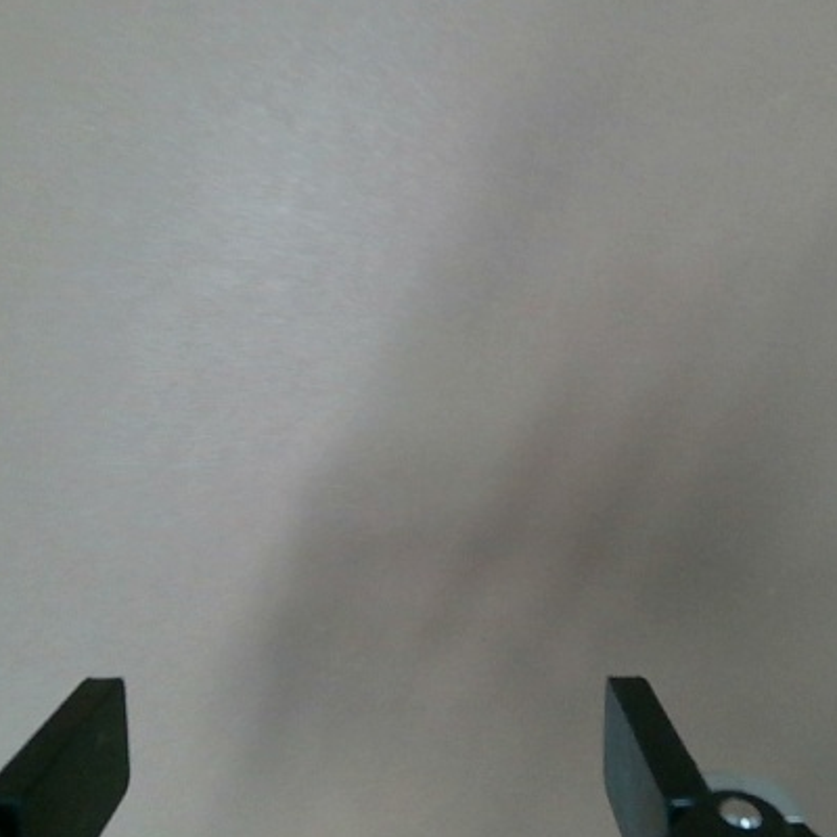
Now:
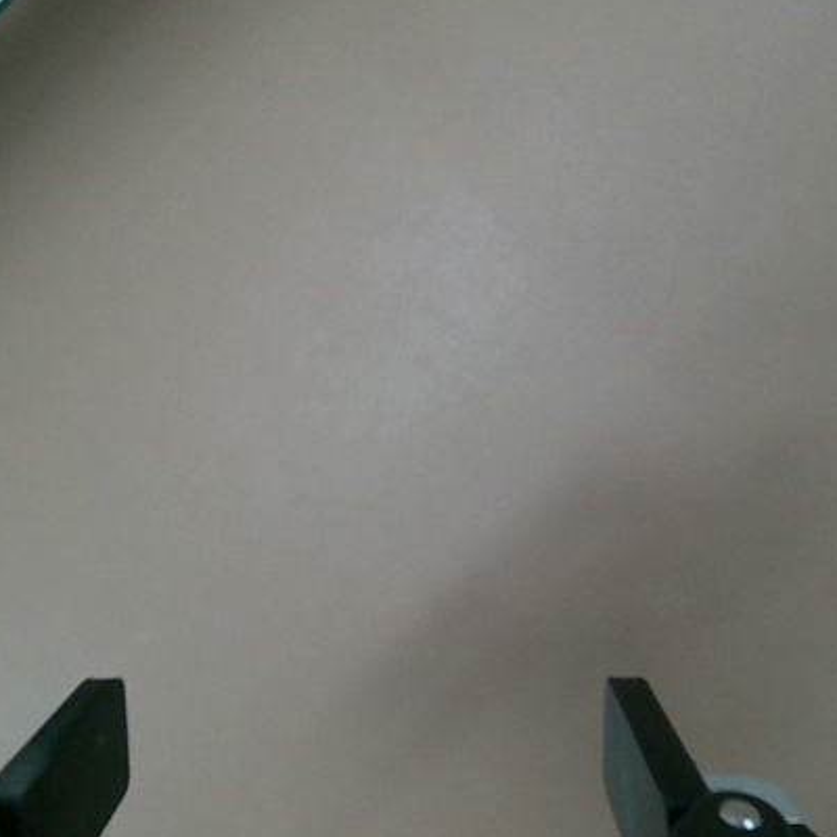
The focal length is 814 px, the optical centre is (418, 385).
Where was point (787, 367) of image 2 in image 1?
[323, 169]
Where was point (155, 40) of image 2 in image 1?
out of view
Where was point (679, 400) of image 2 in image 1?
[150, 290]
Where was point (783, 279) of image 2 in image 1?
[266, 5]
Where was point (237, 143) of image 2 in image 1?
out of view
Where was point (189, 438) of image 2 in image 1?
out of view
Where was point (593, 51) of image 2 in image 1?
out of view
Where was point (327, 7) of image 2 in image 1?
out of view
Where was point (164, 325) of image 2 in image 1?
out of view
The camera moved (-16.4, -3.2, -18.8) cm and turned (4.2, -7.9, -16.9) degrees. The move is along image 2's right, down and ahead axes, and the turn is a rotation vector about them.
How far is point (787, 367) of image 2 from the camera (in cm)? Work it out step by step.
Same point in image 1: (323, 169)
Lens distortion: small
Without the rotation = (323, 169) rotated by (-4.2, 7.9, 16.9) degrees = (492, 230)
Shift in x = 492 - 787 = -295 px
Pixels from centre = 492 - 418 = 74 px
Depth = (focal length * move right - pixels from centre * move ahead) / shift = (814 * (-16.4) - 74 * (-18.8)) / (-295) = (-13349.6 - (-1391.2)) / (-295) = -11958.4 / (-295) = 40.5 cm
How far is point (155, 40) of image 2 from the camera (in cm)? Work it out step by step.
Same point in image 1: out of view, so can't triangulate
Estimated depth: about 45.0 cm
